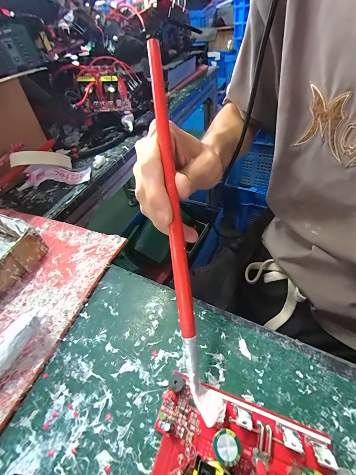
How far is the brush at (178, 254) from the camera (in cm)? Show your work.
Opposite edges: (146, 43), (217, 423)
Real size parallel to the image plane ≈ 26.6 cm
Apparent size = √((217 - 146)² + (423 - 43)²) = 387 px
Focal length ≈ 220 px
Depth = focal length · real size / apparent size = 220 · 26.6 / 387 = 15.1 cm
